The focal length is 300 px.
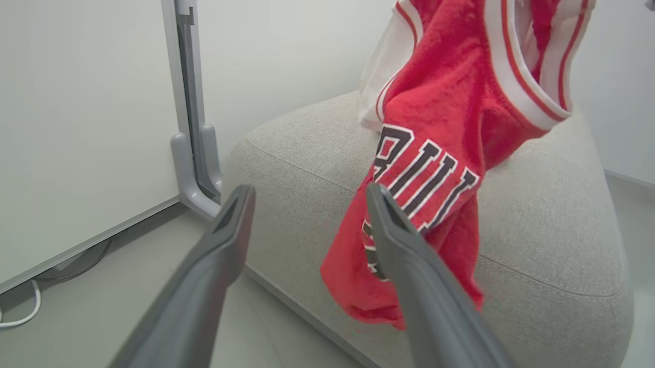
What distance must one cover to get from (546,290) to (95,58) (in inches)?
27.67

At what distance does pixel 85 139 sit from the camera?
19.96 inches

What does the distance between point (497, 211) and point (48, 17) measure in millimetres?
668

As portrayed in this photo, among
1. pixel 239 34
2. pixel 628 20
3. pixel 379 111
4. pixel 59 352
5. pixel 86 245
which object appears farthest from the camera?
pixel 628 20

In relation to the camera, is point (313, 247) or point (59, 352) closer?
point (313, 247)

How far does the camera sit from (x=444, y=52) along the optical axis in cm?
21.1

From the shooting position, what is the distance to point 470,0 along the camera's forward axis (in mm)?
194

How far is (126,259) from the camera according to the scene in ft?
2.132

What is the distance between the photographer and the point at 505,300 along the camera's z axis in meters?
0.282

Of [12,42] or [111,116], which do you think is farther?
[111,116]

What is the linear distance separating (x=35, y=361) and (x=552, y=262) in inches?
29.77

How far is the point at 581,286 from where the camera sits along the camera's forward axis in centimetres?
27.2

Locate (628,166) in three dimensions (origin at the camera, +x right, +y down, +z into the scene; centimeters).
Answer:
(116.1, -6.6, 110.5)

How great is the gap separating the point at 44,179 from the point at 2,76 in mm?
178

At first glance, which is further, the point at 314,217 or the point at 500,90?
the point at 314,217

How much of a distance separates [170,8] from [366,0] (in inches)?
30.37

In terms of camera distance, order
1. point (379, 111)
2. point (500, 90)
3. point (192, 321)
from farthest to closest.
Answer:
point (379, 111) → point (500, 90) → point (192, 321)

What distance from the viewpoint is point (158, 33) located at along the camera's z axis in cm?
53.8

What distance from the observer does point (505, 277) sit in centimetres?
28.6

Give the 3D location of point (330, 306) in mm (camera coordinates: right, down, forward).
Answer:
(5, 173, 423)

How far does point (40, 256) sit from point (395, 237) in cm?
71.3

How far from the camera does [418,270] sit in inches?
2.71

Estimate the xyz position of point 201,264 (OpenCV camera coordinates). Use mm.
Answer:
(-30, 19, 71)
